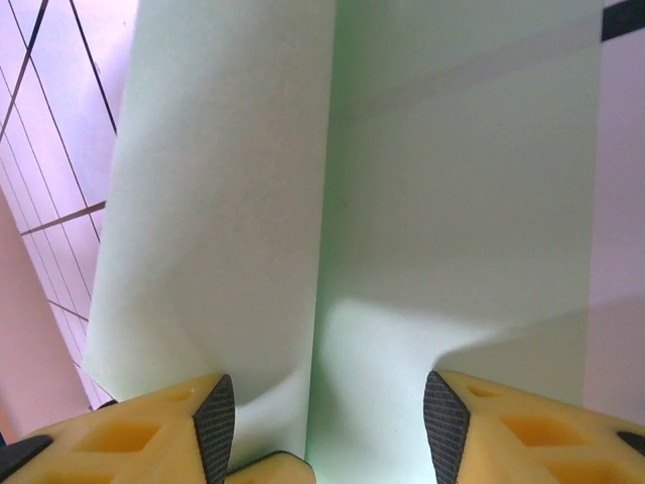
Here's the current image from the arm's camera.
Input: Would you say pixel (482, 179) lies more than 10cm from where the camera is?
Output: Nope.
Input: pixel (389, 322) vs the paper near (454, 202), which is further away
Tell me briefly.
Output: Comparing pixel (389, 322) with the paper near (454, 202), the object at greater depth is pixel (389, 322).
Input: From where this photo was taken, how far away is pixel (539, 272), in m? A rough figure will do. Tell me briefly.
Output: The distance between the lens and pixel (539, 272) is 0.07m.
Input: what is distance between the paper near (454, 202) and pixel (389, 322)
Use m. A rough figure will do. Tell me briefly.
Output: Between the paper near (454, 202) and pixel (389, 322), the distance is 0.04m.
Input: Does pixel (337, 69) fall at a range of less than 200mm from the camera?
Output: Yep.
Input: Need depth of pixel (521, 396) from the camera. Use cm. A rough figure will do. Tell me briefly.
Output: From the viewpoint of this photo, pixel (521, 396) is 7cm away.
